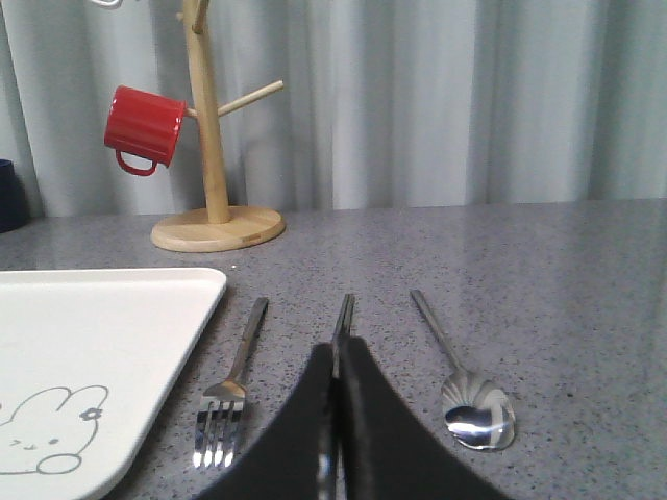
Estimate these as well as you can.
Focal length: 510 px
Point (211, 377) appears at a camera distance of twelve inches.
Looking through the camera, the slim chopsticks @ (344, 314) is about fifteen inches away.
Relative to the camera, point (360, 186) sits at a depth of twenty-six inches.
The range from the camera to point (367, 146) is twenty-five inches.
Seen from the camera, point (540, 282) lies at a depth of seventeen inches.
